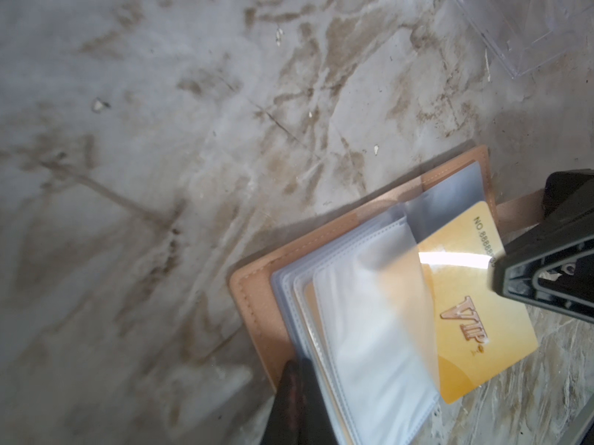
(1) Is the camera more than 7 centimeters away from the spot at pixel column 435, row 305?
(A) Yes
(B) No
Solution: A
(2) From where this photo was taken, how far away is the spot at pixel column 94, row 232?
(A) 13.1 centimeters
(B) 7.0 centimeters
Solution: B
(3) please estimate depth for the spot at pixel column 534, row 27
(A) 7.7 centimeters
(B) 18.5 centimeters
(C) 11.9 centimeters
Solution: B
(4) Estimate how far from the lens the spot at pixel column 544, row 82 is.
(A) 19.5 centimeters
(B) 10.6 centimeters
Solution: A
